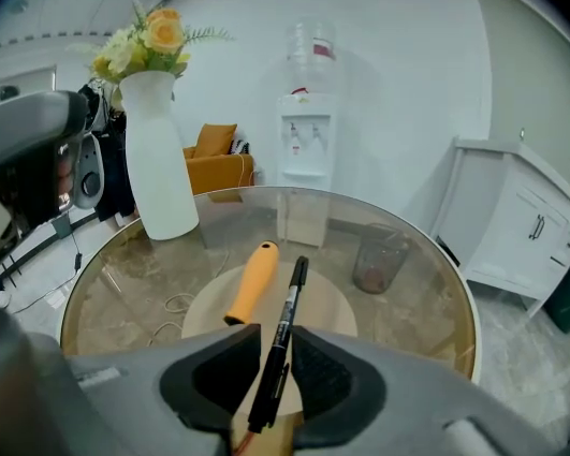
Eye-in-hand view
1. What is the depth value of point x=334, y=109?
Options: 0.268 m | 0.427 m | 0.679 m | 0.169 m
0.679 m
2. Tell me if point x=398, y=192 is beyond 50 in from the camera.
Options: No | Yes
No
